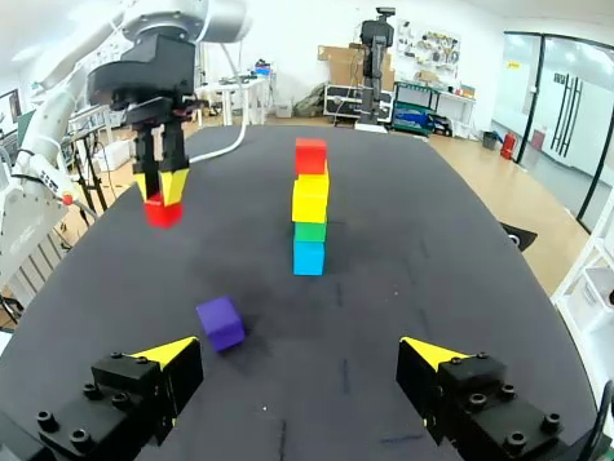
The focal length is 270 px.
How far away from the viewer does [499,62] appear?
119.43 inches

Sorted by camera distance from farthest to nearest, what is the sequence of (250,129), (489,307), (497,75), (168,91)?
(497,75) > (250,129) > (489,307) > (168,91)

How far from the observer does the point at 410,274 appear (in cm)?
28.3

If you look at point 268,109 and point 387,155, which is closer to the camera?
point 387,155

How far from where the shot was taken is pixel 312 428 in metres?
0.154

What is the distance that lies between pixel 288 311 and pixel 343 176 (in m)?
0.305

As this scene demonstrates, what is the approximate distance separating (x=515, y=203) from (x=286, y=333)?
2.742 metres

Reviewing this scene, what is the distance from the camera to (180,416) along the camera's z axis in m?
0.150

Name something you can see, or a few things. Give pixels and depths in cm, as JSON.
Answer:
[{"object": "red cube", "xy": [310, 156], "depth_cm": 26.2}, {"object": "purple cube", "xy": [220, 323], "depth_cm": 19.2}]

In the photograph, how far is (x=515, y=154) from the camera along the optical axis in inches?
126.37

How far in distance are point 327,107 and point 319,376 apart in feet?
11.966

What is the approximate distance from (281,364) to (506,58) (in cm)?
523.3

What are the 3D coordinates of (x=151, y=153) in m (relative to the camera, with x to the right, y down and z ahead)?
(-0.175, -0.090, 0.265)

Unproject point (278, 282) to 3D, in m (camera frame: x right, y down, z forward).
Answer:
(-0.029, 0.052, 0.270)

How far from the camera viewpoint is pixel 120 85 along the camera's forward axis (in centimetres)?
16.8

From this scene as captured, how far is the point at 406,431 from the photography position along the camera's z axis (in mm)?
147

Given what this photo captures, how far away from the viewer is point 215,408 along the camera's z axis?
0.525 feet

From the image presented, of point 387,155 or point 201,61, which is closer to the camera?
point 387,155
